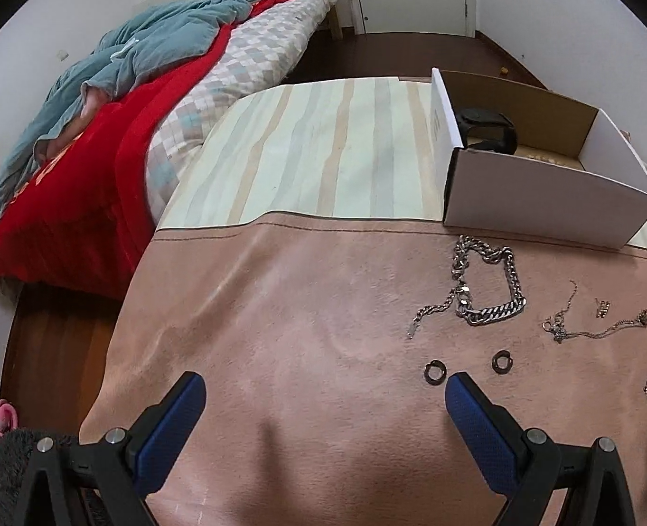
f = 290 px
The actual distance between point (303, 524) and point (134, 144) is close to 40.0 cm.
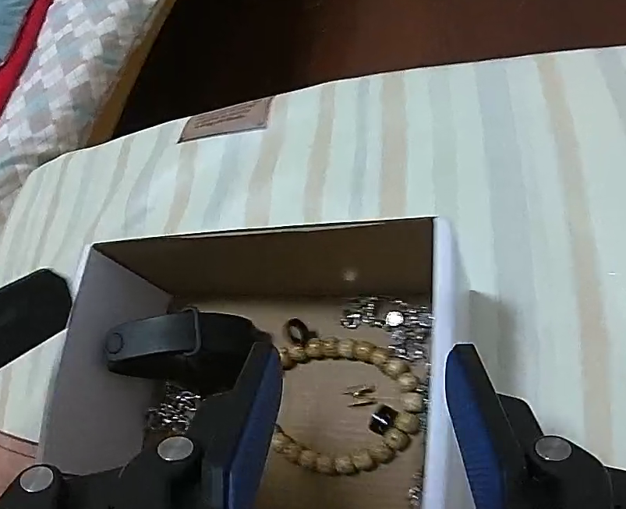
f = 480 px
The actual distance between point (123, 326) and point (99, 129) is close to 42.2 cm.
